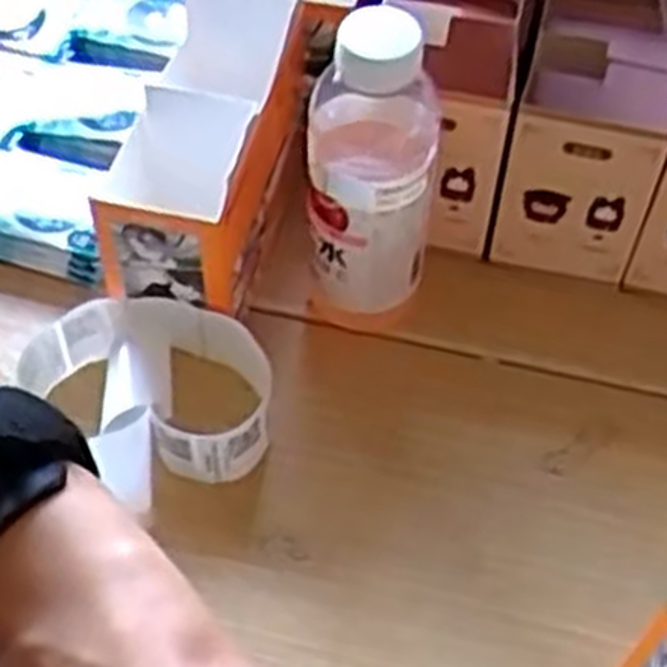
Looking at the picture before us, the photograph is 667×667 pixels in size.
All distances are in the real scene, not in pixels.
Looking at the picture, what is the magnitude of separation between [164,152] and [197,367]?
0.437ft

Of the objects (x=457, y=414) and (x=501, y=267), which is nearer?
(x=457, y=414)

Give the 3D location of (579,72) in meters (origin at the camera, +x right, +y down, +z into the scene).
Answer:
(0.134, -0.142, 0.651)

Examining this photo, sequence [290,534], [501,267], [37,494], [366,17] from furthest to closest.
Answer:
[501,267]
[290,534]
[366,17]
[37,494]

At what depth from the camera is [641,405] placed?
68.5 centimetres

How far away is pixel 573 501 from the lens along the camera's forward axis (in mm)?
642

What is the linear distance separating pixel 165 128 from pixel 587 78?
0.239 meters

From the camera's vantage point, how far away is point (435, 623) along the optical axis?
0.600 m

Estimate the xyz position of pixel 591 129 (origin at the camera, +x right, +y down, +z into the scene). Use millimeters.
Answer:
(139, -109, 639)

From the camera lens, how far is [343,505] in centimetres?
63.6

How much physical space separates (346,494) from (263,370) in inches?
3.24

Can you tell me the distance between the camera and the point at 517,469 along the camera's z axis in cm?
64.5

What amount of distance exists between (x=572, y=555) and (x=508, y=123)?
0.771 ft

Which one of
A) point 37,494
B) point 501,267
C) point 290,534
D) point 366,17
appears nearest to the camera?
point 37,494

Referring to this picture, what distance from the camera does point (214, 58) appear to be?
77.6 cm

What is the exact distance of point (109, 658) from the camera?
9.13 inches

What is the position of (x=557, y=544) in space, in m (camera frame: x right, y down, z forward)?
(0.120, 0.113, 0.623)

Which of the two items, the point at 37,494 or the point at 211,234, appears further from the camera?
the point at 211,234

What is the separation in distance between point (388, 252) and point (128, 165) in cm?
19.3

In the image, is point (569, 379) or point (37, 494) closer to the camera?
point (37, 494)

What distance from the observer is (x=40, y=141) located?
29.73 inches

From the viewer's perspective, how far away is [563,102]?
2.114 ft

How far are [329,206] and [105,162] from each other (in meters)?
0.199
